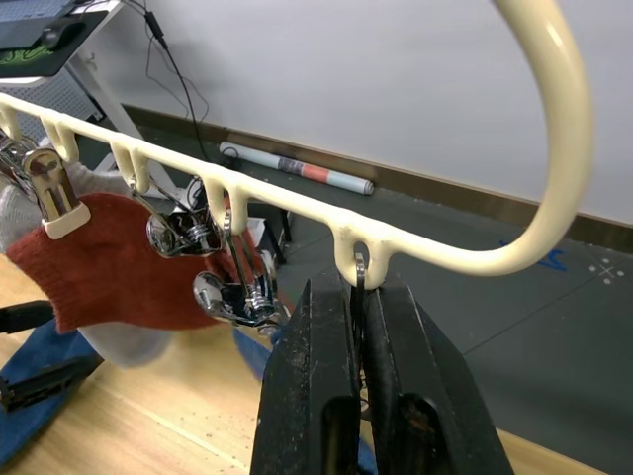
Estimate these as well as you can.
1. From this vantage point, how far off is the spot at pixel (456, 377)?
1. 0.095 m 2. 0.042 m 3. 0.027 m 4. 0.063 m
4
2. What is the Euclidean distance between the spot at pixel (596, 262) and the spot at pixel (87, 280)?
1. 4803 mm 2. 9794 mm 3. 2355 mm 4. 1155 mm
4
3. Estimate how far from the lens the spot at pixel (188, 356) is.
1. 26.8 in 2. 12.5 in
2
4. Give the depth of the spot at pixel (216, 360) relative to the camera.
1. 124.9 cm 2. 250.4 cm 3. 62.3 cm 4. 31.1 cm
4
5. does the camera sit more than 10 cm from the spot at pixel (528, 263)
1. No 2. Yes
1
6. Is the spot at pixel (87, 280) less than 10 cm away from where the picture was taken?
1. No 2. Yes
1
